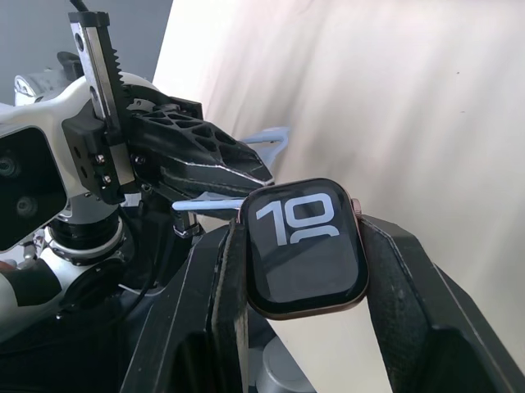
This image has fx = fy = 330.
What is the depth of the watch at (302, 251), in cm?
9.4
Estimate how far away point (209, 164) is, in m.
0.115
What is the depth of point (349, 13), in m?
0.207
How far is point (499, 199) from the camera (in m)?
0.121
